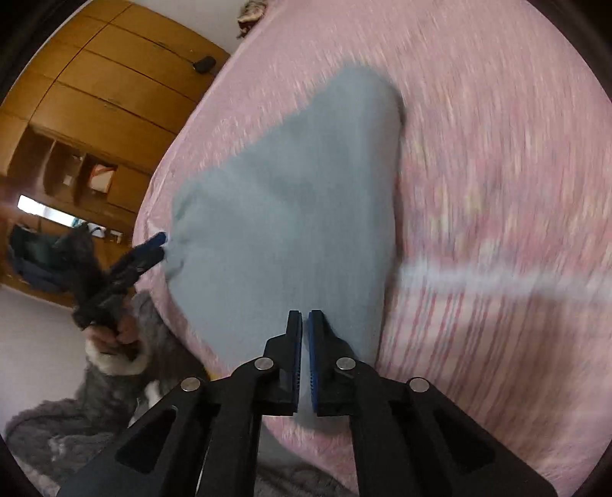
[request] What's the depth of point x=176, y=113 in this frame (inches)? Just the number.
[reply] 75.1
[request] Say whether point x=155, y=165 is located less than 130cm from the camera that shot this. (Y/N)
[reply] N.
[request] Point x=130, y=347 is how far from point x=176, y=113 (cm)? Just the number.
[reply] 260.4
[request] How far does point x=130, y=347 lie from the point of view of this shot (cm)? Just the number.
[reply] 23.9
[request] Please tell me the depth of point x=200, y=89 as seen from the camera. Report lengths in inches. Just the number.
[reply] 77.4
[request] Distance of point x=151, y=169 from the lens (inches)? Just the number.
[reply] 76.5
